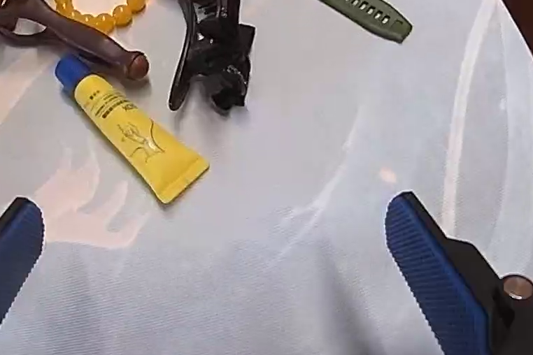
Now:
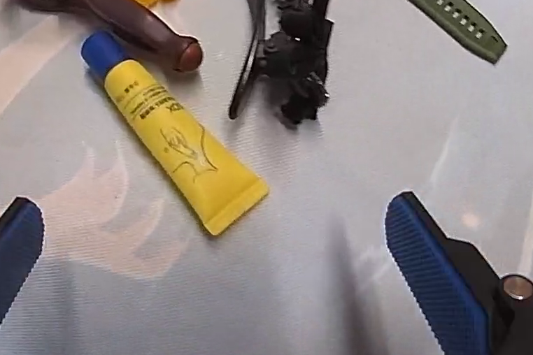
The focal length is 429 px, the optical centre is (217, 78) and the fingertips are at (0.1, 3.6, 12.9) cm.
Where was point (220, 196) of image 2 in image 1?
[169, 172]
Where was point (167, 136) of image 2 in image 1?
[124, 129]
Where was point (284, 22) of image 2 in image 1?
[200, 28]
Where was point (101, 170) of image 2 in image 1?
[78, 164]
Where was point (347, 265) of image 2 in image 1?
[281, 221]
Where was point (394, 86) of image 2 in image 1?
[310, 71]
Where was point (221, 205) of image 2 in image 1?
[170, 179]
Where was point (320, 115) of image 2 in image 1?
[247, 101]
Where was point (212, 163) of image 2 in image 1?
[160, 146]
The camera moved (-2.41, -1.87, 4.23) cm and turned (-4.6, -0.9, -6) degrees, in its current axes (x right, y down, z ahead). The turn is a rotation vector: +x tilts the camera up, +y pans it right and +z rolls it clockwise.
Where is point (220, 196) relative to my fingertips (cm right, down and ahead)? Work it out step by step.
Match in image 1: (169, 172)
Lens distortion: small
Corrected for the turn = (169, 172) rotated by (4.6, 0.9, 6) degrees = (169, 131)
Disparity in y = 131 - 196 = -65 px
Pixels from centre = 131 - 78 = 53 px
Depth = (focal length × move down - pixels from centre × move ahead) / disparity = (429 × (-1.87) - 53 × 4.23) / (-65) = (-802.23 - 224.19) / (-65) = -1026.42 / (-65) = 15.8 cm
Right of the camera ≈ 0.1 cm
Down from the camera ≈ 4.5 cm
Offset = (right, down, depth) - fingertips = (0.1, 4.5, 15.8) - (0.1, 3.6, 12.9) = (0.0, 0.9, 2.9) cm
If I closed now, would that point be between the fingertips? no
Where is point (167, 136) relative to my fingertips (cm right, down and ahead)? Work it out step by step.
Match in image 1: (124, 129)
Lens distortion: small
Corrected for the turn = (124, 129) rotated by (4.6, 0.9, 6) degrees = (129, 85)
Disparity in y = 85 - 136 = -51 px
Pixels from centre = 85 - 78 = 7 px
Depth = (focal length × move down - pixels from centre × move ahead) / disparity = (429 × (-1.87) - 7 × 4.23) / (-51) = (-802.23 - 29.61) / (-51) = -831.84 / (-51) = 16.3 cm
Right of the camera = (x - centre x) × depth / focal length = (167 - 217) × 16.3 / 429 = -1.9 cm
Down from the camera = (y - centre y) × depth / focal length = (136 - 78) × 16.3 / 429 = 2.2 cm
Offset = (right, down, depth) - fingertips = (-1.9, 2.2, 16.3) - (0.1, 3.6, 12.9) = (-2.0, -1.4, 3.4) cm
If I closed now, would that point be between the fingertips? no
